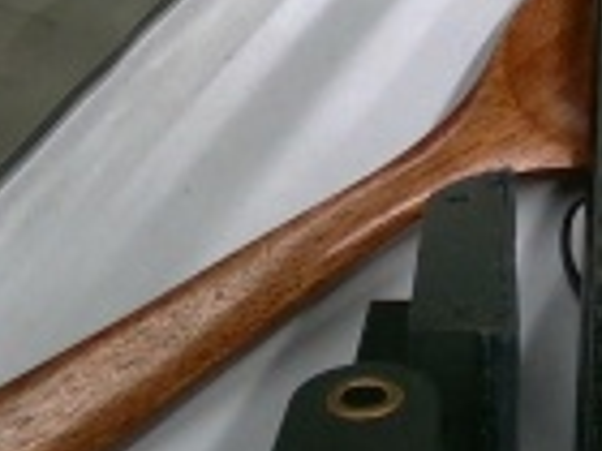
sensor-to-spot at pixel (574, 53) distance - 0.13 meters
the spot at pixel (10, 401) depth - 0.12 meters
the wooden spoon at pixel (230, 294) depth - 0.12 meters
